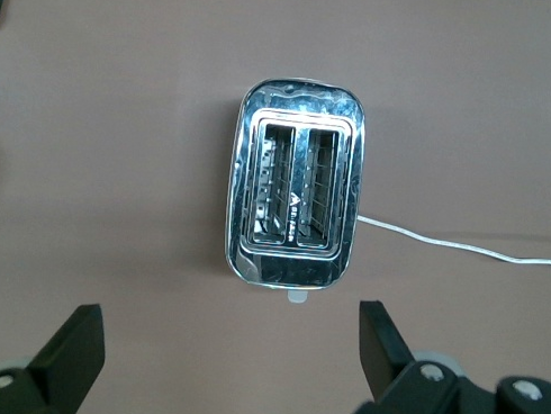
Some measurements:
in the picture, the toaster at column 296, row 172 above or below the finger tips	Above.
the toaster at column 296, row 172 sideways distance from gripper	Right 57 millimeters.
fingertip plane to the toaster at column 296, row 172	348 millimeters.
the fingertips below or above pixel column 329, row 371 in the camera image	Above.
